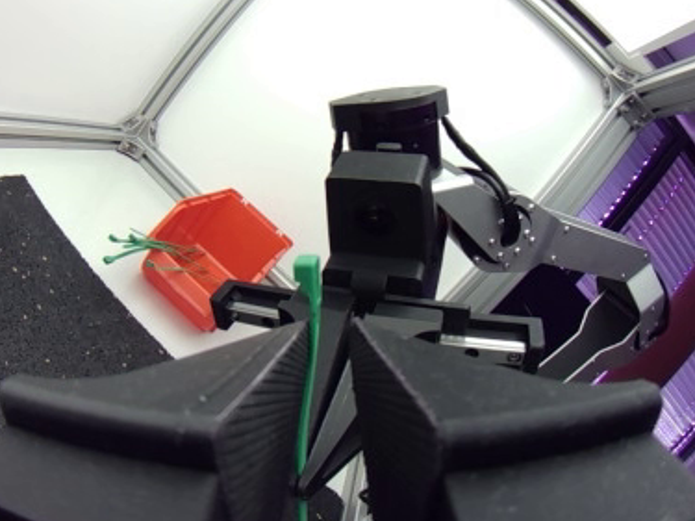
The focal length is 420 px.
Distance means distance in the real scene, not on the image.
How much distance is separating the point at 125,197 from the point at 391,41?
55.9cm

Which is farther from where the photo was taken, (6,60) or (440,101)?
(6,60)

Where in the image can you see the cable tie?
(312, 325)

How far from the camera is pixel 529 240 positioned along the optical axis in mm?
274

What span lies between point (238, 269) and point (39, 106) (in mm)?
448

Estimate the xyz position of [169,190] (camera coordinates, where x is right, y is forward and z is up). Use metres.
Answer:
(-0.358, 0.785, 0.137)

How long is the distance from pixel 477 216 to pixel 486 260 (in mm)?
35

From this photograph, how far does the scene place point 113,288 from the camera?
0.466m

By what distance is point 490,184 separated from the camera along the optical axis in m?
0.254

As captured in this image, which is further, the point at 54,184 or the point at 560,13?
the point at 560,13

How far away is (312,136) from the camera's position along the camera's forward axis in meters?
0.760

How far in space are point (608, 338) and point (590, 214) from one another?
2369 mm

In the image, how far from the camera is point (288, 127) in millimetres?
761

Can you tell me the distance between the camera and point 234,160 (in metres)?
0.788

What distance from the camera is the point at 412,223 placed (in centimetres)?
18.1

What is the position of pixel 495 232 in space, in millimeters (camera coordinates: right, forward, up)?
(96, 261, 17)

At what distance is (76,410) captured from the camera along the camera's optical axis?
0.035 meters
